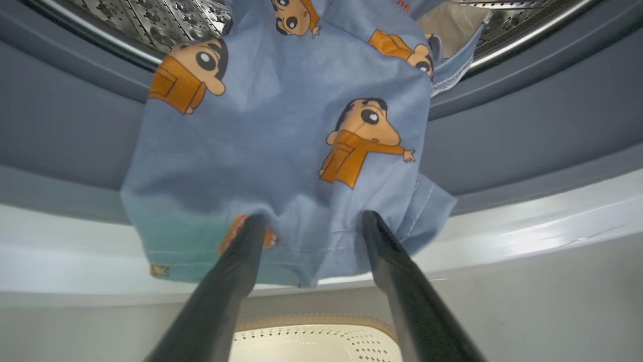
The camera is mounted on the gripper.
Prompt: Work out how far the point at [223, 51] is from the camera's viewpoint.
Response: 4.8 inches

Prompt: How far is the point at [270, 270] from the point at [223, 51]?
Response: 4.2 inches

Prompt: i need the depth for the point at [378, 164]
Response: 3.9 inches

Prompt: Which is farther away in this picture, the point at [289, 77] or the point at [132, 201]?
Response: the point at [289, 77]

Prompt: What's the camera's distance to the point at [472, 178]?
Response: 4.8 inches

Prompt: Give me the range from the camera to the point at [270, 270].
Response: 3.9 inches

